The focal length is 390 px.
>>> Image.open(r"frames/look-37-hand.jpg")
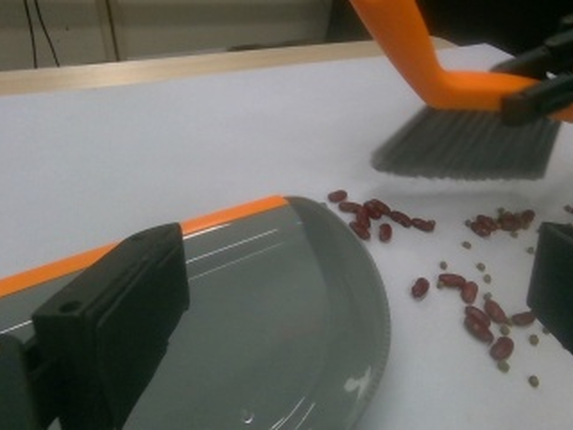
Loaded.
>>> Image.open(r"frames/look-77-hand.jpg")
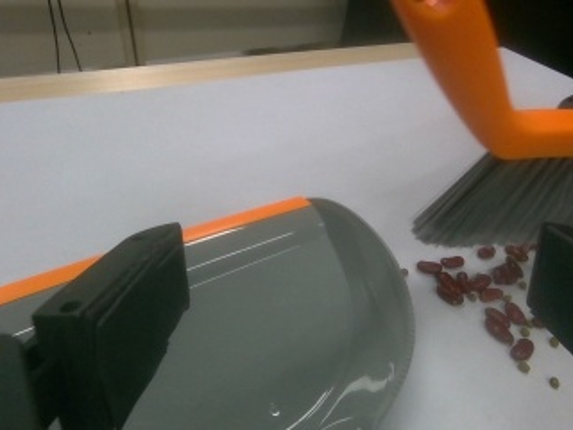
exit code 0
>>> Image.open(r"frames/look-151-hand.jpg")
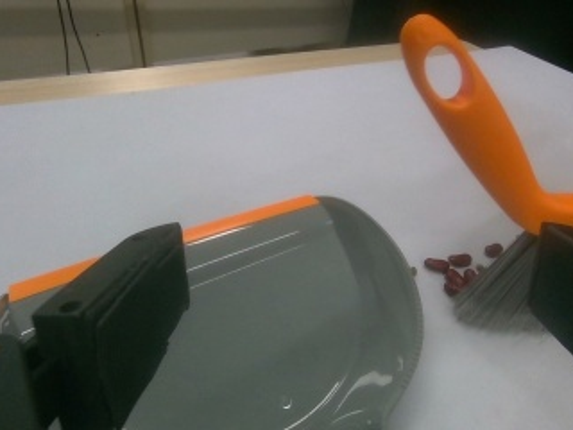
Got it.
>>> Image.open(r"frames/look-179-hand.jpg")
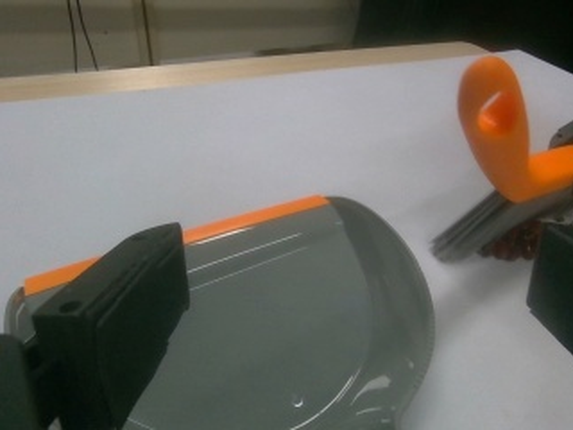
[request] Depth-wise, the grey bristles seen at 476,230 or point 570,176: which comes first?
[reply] point 570,176
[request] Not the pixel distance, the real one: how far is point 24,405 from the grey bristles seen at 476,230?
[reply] 24.3 cm
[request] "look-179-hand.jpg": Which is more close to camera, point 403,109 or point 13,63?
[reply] point 403,109
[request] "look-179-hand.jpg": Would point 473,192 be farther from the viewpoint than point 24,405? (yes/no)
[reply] yes
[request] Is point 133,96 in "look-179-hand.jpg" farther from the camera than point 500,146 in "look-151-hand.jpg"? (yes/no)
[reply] yes
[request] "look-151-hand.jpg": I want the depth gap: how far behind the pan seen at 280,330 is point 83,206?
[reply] 5.7 cm
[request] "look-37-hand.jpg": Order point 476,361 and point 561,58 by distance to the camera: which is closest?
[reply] point 476,361
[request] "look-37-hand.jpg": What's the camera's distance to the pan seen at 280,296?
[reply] 20.4 cm
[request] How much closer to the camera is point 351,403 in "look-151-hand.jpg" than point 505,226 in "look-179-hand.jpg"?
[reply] 7.0 cm
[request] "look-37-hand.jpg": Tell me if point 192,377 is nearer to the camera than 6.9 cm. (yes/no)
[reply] no
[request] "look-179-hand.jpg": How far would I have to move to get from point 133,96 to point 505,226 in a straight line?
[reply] 32.2 cm
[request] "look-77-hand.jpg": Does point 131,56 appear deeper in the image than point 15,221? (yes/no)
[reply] yes
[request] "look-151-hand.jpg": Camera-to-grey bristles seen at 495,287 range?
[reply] 20.9 cm
